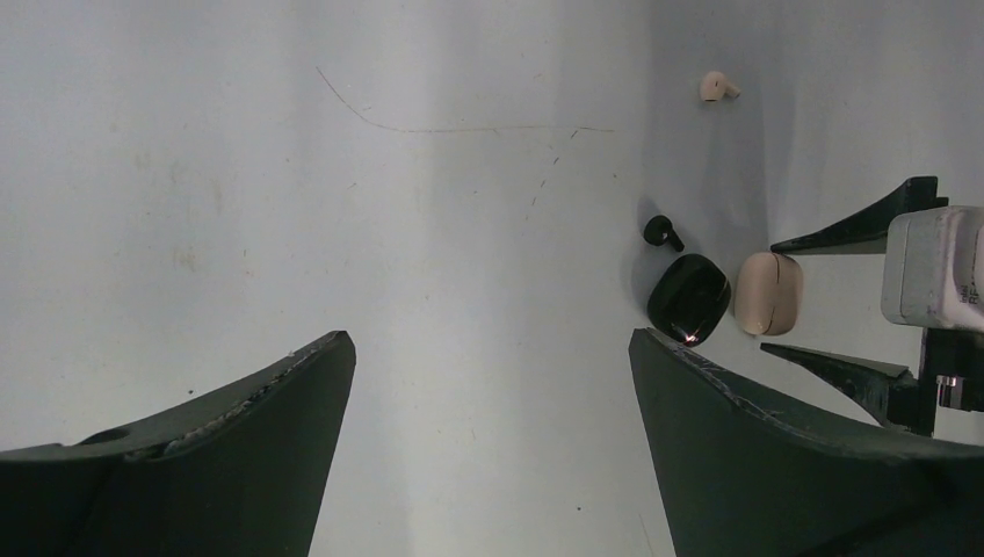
> Does the cream charging case near (769, 277) have to shift right to be in line with the gripper, which stays put? Return JSON.
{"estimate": false}
> Which item is farther from the fingertips of the robot's gripper, the cream-white earbud near (715, 86) or the black earbud near (657, 232)? Return JSON.
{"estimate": "cream-white earbud"}
> is the cream-white earbud near (715, 86) down or up from the cream charging case near (769, 277) in the photo? one word answer
Return JSON.
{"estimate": "up"}
